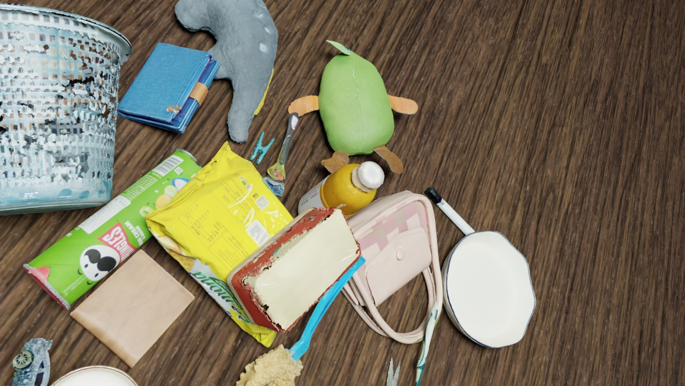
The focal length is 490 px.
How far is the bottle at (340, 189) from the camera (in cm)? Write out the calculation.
Edge pixels: (298, 214), (373, 161)
True size parallel to the image plane ≈ 13.4 cm
Size in pixels = √((373 − 298)² + (214 − 161)²) = 92 px
Distance = focal length × true size ÷ size in pixels = 490 × 13.4 ÷ 92 = 71.4 cm
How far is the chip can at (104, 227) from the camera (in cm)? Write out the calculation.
Edge pixels: (42, 287), (201, 167)
True size parallel to the image plane ≈ 25.5 cm
Size in pixels = √((201 − 42)² + (287 − 167)²) = 199 px
Distance = focal length × true size ÷ size in pixels = 490 × 25.5 ÷ 199 = 62.8 cm
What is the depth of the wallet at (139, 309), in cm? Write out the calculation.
Edge pixels: (164, 269), (100, 341)
True size parallel to the image plane ≈ 12.4 cm
Size in pixels = √((164 − 100)² + (341 − 269)²) = 96 px
Distance = focal length × true size ÷ size in pixels = 490 × 12.4 ÷ 96 = 63.3 cm
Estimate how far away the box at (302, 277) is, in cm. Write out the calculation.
Edge pixels: (245, 311), (349, 225)
True size parallel to the image plane ≈ 17.2 cm
Size in pixels = √((349 − 245)² + (311 − 225)²) = 135 px
Distance = focal length × true size ÷ size in pixels = 490 × 17.2 ÷ 135 = 62.4 cm
